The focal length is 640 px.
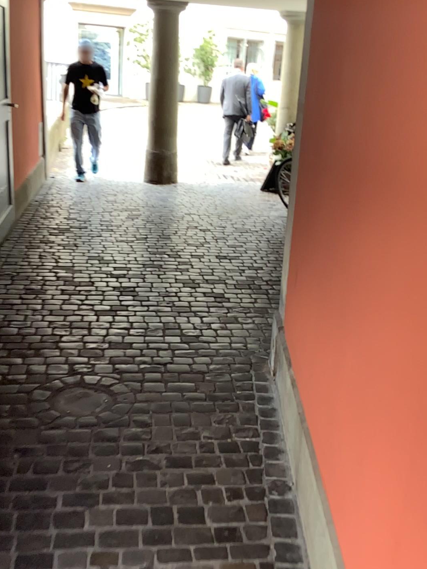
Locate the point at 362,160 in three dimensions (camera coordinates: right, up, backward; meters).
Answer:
(0.36, 0.30, -1.55)

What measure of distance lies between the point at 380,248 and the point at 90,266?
11.2ft

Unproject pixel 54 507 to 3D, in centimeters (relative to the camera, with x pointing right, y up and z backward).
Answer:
(-50, -71, -205)

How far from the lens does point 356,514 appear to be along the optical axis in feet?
4.72

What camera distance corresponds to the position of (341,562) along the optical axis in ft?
5.10

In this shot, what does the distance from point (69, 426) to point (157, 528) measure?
26.6 inches

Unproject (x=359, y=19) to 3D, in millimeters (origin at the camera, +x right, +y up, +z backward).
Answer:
(382, 694, -1654)

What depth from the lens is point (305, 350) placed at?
2.11m

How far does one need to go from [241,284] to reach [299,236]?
2178 millimetres

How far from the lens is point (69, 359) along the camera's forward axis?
307 cm

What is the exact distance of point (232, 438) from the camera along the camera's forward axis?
2.52m

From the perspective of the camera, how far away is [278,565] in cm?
189

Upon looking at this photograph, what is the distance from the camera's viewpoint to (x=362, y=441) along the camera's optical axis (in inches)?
56.0

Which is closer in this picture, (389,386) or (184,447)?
(389,386)

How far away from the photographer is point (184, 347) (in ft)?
10.9

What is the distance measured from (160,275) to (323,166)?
2.56 metres

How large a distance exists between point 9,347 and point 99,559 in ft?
5.05

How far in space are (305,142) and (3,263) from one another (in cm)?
296

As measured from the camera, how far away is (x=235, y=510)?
6.92 feet
